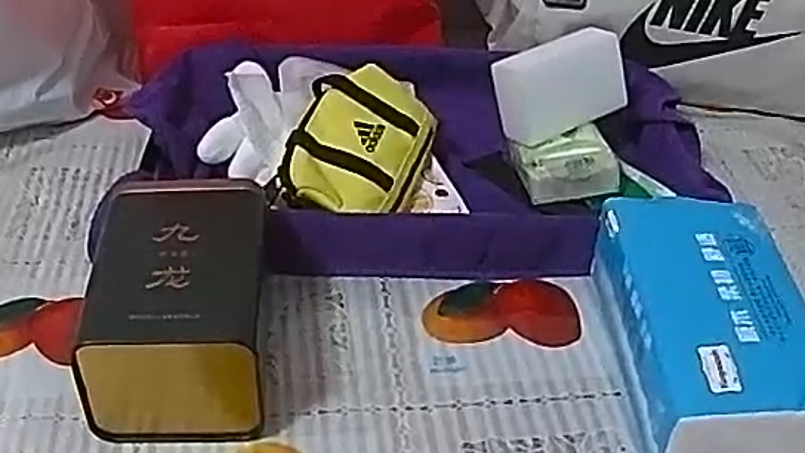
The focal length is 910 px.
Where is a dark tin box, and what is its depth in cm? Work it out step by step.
Pixel: (179, 308)
Opposite edges: (81, 309), (260, 313)
Apparent span = √((260 - 81)² + (313 - 309)²) = 179 px
Real span ≈ 7.9 cm
Depth = focal length × real span / apparent span = 910 × 7.9 / 179 = 40.2 cm
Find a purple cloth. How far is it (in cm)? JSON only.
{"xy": [423, 249], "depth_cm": 48.8}
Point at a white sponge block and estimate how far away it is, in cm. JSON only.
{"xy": [557, 79], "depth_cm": 54.2}
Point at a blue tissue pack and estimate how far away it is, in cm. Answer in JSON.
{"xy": [719, 342], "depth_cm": 37.6}
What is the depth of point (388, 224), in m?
0.482
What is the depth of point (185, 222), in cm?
42.8
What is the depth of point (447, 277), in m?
0.497
